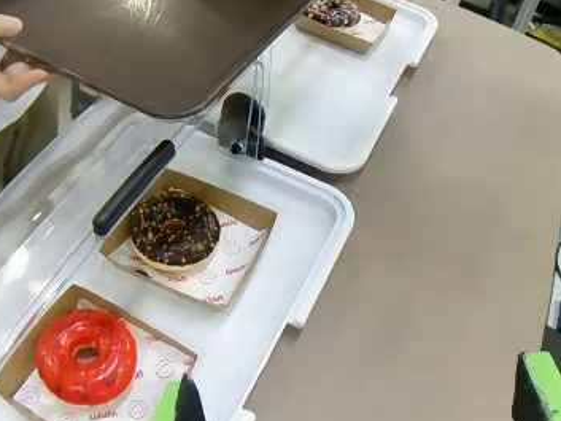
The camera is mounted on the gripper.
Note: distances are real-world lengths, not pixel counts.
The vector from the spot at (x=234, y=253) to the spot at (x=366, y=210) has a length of 6.8 in.
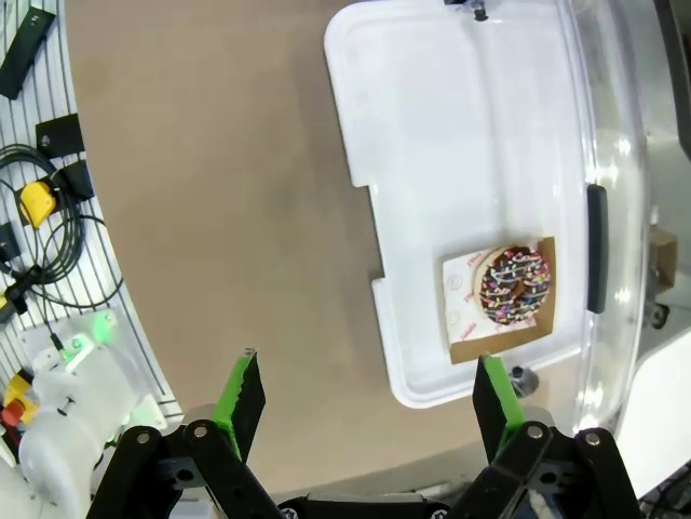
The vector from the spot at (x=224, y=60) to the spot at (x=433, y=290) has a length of 13.0 in.
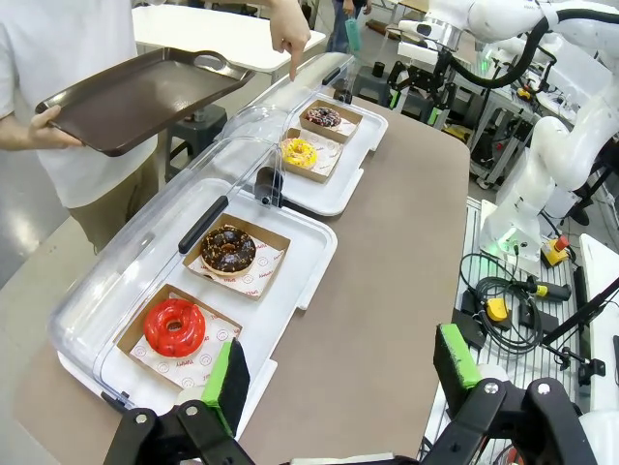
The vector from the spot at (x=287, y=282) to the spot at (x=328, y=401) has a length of 8.2 in.
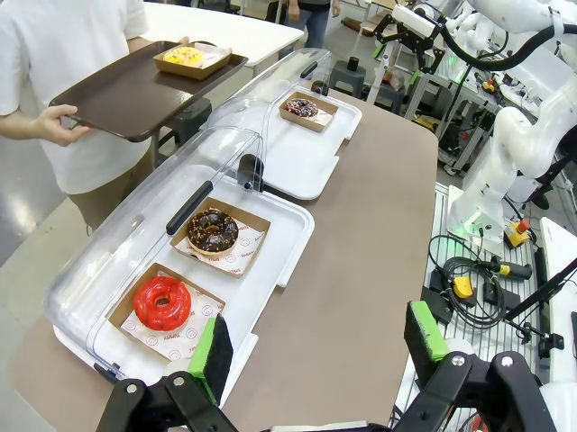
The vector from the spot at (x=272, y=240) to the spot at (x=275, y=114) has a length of 16.9 in.
